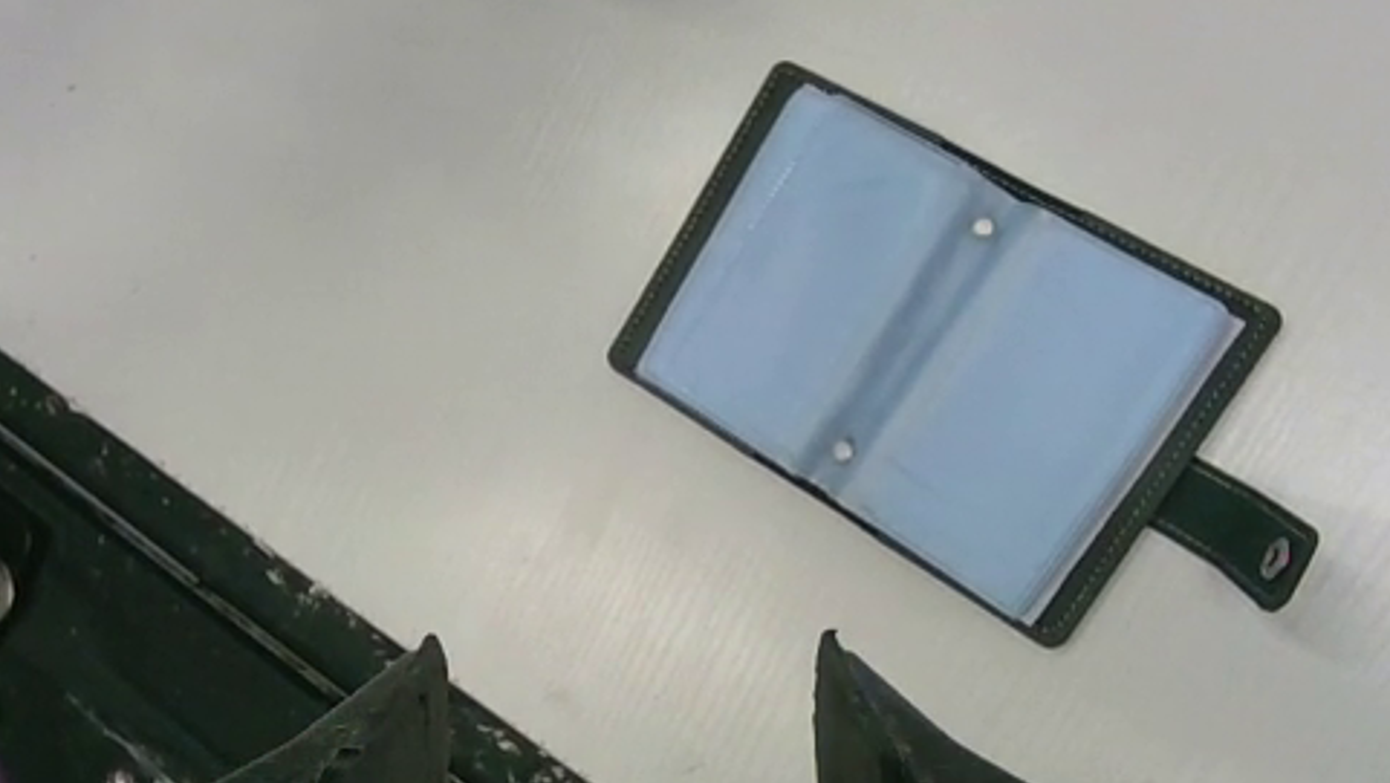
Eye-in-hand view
What's the grasp width for the strap?

about 2.0 cm

Estimate, in the real 3D scene, the distance from the card holder located at (940, 348) to the strap located at (1218, 515).

about 8.3 cm

